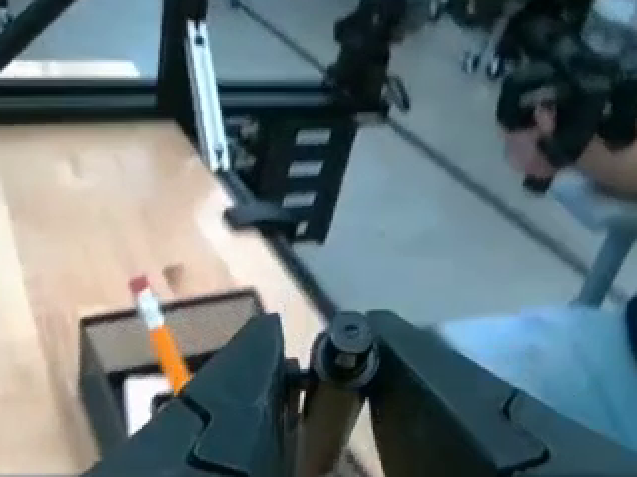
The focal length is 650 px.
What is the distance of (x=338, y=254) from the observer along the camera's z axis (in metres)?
2.114

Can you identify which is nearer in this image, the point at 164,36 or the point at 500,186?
the point at 164,36

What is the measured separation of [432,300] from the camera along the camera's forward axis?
2.008 meters

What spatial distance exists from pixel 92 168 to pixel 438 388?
53.4 centimetres

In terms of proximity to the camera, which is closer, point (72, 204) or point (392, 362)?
point (392, 362)

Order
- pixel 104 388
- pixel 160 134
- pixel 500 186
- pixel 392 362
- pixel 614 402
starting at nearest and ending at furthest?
pixel 392 362, pixel 104 388, pixel 160 134, pixel 614 402, pixel 500 186

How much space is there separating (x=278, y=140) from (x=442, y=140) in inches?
98.84

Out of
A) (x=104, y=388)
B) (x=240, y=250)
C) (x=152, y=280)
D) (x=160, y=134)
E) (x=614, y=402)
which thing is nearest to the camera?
(x=104, y=388)

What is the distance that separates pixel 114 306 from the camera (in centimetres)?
41.5

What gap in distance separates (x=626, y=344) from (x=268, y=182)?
460mm

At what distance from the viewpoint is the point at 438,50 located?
4552mm

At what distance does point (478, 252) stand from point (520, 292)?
220 mm

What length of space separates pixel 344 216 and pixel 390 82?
5.016 feet

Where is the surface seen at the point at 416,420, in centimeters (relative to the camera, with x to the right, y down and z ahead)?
(1.2, 2.2, 8.1)

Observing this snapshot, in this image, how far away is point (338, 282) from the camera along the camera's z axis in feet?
6.506

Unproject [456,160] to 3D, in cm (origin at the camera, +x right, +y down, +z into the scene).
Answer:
(61.1, -35.2, 296.6)

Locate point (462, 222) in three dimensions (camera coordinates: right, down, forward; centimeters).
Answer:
(52.9, -6.1, 246.7)

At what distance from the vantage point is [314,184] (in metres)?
0.798

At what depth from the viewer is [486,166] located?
299.1cm

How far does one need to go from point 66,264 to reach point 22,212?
76 mm

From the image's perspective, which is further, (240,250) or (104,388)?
(240,250)

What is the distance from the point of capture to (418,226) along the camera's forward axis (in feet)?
7.811

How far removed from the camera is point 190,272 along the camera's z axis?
1.525 feet
